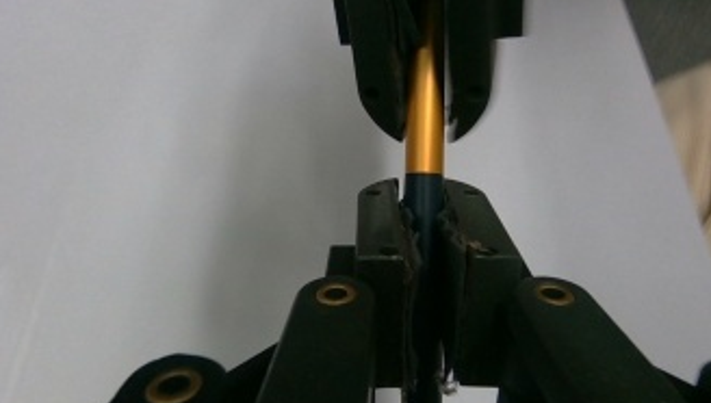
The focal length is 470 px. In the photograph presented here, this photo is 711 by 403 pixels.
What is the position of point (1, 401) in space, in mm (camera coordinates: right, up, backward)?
(-147, -83, -198)

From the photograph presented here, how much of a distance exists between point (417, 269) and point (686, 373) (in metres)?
0.137

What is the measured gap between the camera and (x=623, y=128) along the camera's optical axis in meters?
0.206

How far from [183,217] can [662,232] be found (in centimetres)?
20.8

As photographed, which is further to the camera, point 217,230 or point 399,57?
point 217,230

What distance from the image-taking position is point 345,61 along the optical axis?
253 millimetres

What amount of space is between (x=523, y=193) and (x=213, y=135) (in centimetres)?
15.6

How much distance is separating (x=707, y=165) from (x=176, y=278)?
27.2 centimetres

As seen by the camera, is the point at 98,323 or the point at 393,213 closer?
the point at 393,213

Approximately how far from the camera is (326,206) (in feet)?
0.702

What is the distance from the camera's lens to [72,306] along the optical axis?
0.213m

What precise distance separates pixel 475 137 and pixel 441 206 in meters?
0.134

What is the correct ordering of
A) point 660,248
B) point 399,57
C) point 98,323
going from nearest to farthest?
1. point 399,57
2. point 660,248
3. point 98,323

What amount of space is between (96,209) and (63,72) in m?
0.109

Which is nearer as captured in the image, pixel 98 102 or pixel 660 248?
pixel 660 248

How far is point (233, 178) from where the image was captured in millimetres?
231

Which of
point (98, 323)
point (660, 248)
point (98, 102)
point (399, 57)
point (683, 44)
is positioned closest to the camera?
point (399, 57)

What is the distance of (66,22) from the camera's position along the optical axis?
31.3 centimetres

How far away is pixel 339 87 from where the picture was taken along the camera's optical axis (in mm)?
246

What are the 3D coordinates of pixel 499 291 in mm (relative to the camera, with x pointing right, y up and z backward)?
(23, -14, -74)

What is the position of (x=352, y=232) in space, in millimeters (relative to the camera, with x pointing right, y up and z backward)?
(-1, -14, -206)

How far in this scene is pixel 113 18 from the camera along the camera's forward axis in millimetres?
306

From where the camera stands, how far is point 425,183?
9.1 cm
